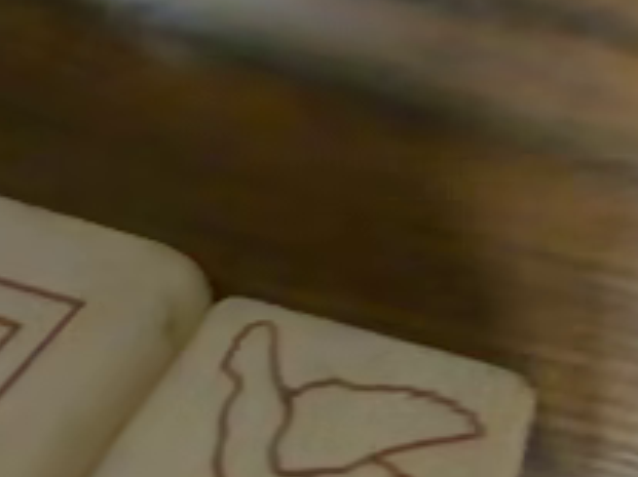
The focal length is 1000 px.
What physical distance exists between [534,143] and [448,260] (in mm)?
14

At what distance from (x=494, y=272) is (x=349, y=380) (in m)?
0.01

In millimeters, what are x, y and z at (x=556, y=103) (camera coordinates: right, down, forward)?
(17, -10, 70)

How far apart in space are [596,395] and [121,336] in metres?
0.04

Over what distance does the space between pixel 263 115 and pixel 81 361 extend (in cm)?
2.3

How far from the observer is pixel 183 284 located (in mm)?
90

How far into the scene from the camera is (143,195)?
0.09m

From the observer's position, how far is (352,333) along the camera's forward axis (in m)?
0.09

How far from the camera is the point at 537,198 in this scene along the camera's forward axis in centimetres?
7.5

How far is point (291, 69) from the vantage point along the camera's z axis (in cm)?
7.8

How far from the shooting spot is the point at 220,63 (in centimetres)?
8.0

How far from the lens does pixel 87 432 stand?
3.16 inches

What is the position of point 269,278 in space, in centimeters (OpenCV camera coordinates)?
(-0.4, 0.4, 9.1)

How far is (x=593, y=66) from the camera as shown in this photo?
68 mm

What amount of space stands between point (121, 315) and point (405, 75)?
0.101 feet

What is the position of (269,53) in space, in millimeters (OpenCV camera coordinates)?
(-3, -13, 78)

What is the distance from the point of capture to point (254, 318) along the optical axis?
0.294 ft
